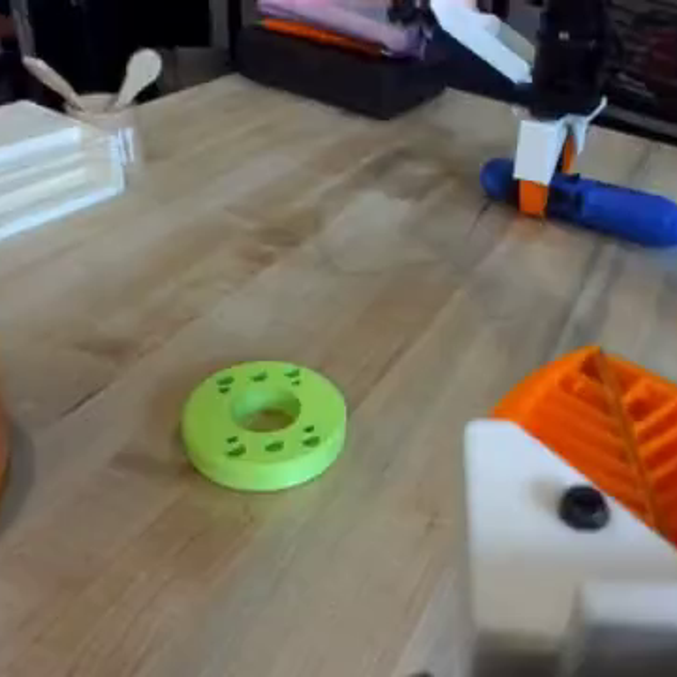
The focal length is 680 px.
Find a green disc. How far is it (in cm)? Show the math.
Location: (266, 410)
Edges: (183, 425), (345, 425)
Apparent size = 345 - 183 = 162 px
Physical size ≈ 8.8 cm
Distance from the camera = focal length · physical size / apparent size = 680 · 8.8 / 162 = 36.9 cm
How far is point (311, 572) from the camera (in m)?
0.337
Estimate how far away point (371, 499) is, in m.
0.378
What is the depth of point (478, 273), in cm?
59.3
